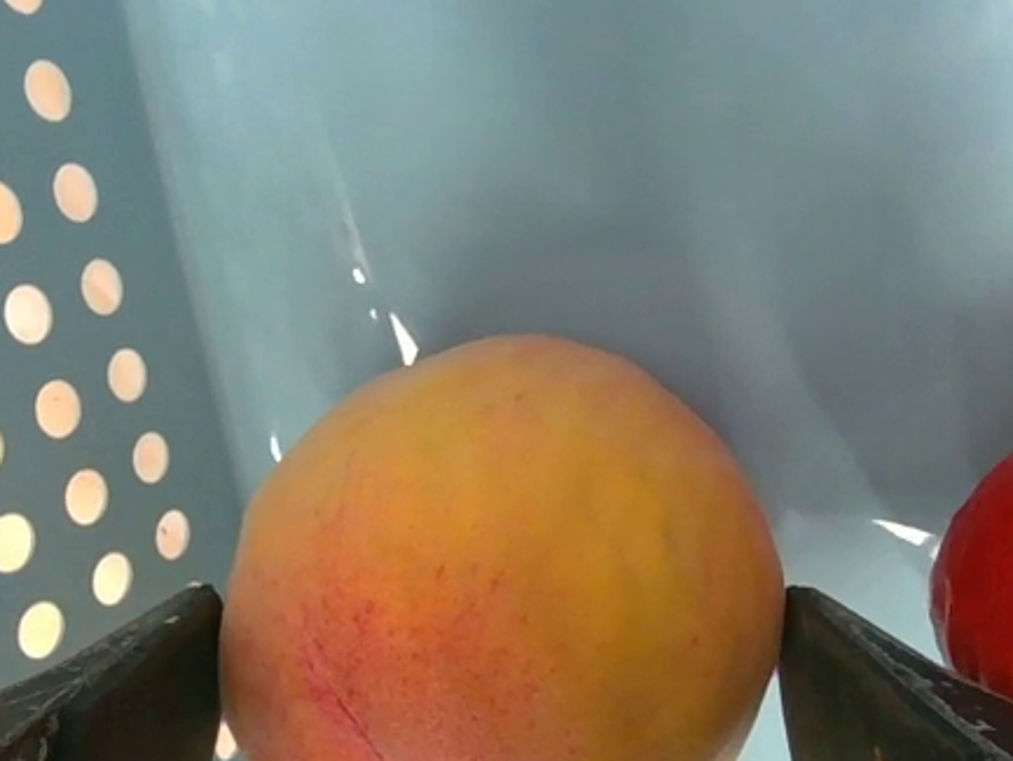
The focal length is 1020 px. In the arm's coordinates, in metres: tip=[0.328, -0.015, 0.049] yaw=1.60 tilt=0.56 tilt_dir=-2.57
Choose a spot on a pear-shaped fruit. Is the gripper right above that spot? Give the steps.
Pear-shaped fruit: pixel (499, 628)
Where the gripper would land: (504, 610)
Error right in the image ≈ 0.009 m
Error up in the image ≈ 0.016 m
Image right, in the arm's axes = (cos(yaw), sin(yaw)) = (cos(1.60), sin(1.60)) = (-0.029, 1.000)
Image up, in the arm's axes = (-sin(yaw), cos(yaw)) = (-1.000, -0.029)
Move = error right × image right + error up × image up = 0.009 × (-0.029, 1.000) + 0.016 × (-1.000, -0.029) = (-0.016, 0.009) m
Goal = tip + move = (0.328, -0.015) + (-0.016, 0.009) = (0.312, -0.006) m
Distance to move = √((-0.016)² + 0.009²) = 0.018 m
Lined up (within 0.02 m)? 0.018 < 0.02, so yes
